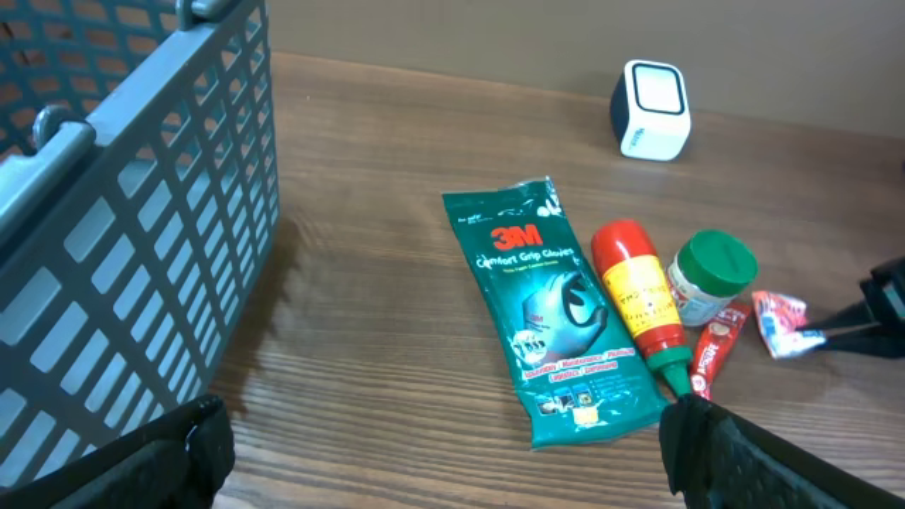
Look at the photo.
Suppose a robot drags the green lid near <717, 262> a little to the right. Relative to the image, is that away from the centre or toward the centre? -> away from the centre
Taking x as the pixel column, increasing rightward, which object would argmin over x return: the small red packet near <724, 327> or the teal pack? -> the teal pack
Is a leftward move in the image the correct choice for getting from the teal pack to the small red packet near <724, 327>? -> no
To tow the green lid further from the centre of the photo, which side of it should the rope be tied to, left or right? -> right
